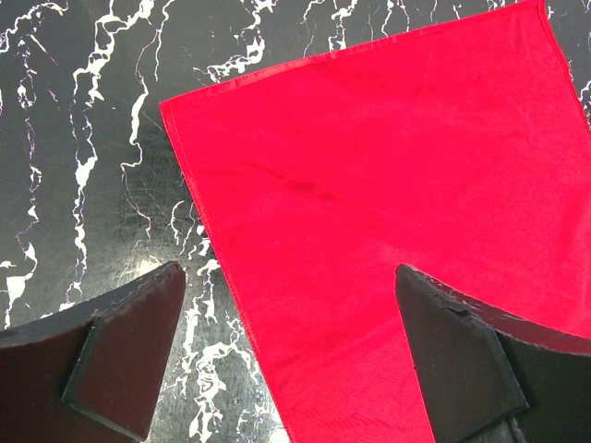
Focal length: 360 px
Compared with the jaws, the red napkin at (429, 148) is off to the right.
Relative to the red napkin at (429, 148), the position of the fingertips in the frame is lower.
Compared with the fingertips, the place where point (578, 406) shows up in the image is lower.
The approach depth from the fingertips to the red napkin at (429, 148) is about 0.232 m.
